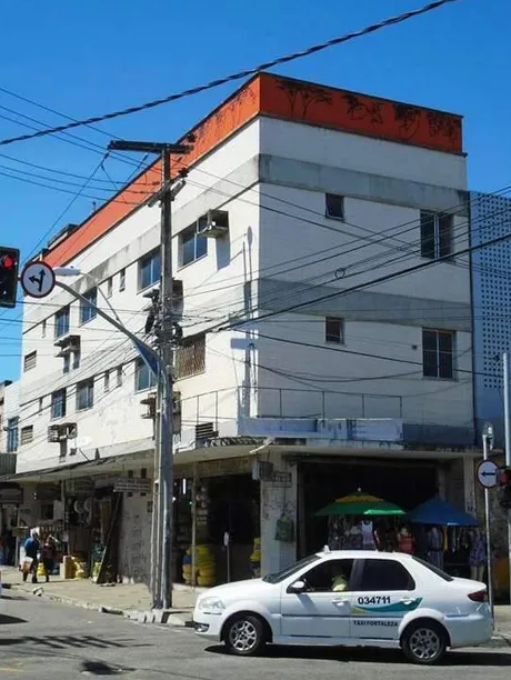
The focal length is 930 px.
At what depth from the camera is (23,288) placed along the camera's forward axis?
16673 millimetres

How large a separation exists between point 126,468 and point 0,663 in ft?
59.3

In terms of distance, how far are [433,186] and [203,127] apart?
6981 mm

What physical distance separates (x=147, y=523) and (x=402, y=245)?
1160 cm

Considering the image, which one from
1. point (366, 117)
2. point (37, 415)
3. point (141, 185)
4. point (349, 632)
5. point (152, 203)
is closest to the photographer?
point (349, 632)

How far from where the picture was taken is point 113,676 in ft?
36.0

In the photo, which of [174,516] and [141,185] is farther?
[141,185]

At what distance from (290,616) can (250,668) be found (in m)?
1.29

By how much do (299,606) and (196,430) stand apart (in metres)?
11.9

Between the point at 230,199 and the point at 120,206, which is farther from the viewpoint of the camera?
the point at 120,206

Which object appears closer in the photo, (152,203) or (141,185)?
(152,203)

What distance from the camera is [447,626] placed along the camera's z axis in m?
12.7

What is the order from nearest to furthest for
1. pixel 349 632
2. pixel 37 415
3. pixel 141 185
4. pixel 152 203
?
pixel 349 632 < pixel 152 203 < pixel 141 185 < pixel 37 415

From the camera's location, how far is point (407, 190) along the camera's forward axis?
86.4ft

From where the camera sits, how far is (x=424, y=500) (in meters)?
25.6

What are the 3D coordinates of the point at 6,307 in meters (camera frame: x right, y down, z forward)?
(-3.86, -0.51, 14.40)

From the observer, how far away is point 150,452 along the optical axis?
25201 mm

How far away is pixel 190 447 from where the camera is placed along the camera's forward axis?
22741mm

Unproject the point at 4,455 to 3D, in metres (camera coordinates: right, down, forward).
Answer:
(-11.57, 5.31, 42.95)

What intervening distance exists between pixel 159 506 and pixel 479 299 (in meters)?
11.7

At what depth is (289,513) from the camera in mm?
23478

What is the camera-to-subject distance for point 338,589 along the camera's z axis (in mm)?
13089

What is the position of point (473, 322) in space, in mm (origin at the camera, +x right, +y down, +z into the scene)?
(6225, -491, 26608)
